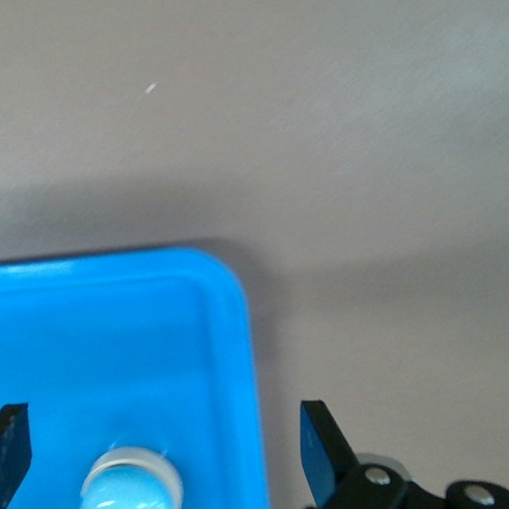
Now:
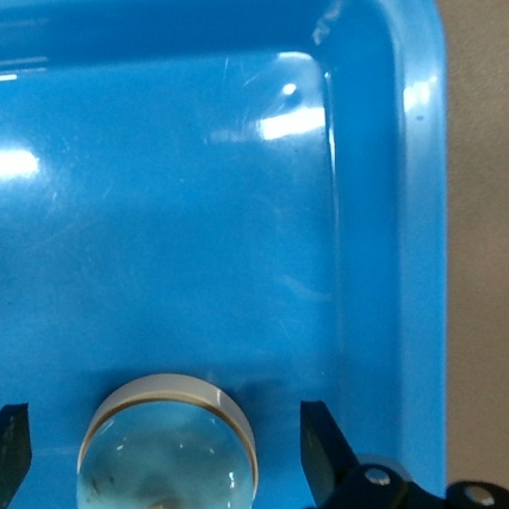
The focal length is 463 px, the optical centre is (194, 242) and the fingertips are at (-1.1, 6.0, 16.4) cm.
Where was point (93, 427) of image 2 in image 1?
[90, 477]
